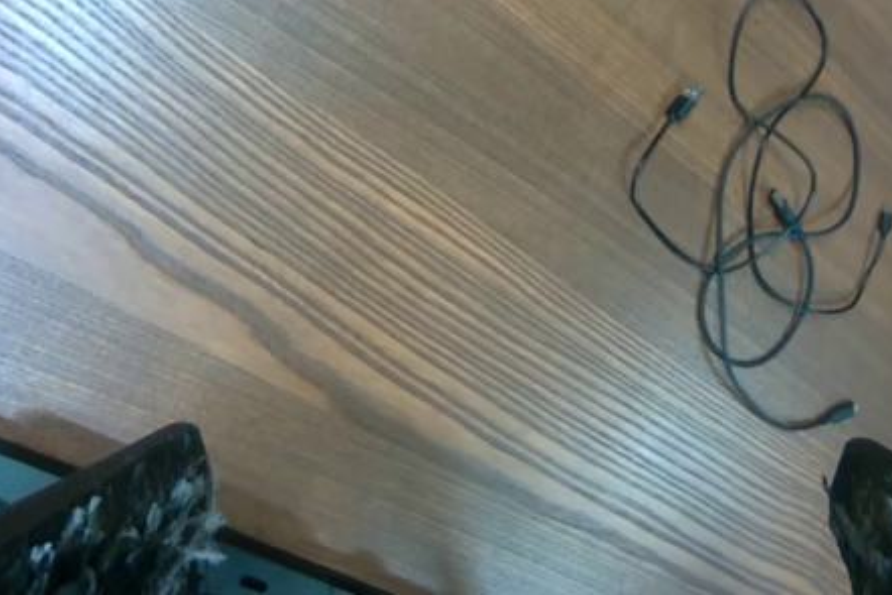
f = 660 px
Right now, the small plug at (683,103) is 0.420 m from the gripper tips.
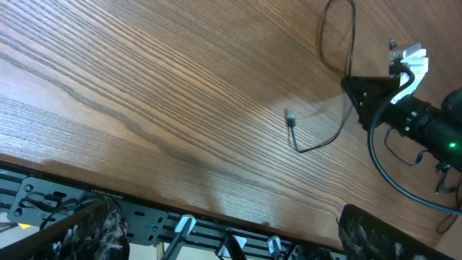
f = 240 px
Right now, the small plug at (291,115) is 0.363 m from the gripper tips.
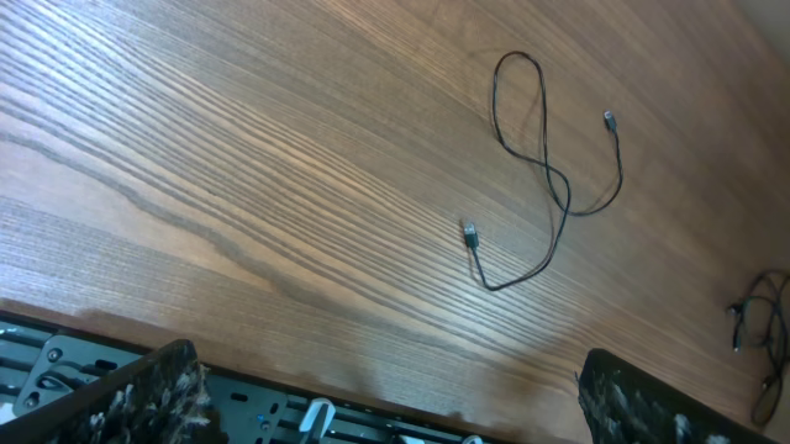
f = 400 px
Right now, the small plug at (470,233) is 0.381 m from the gripper tips.
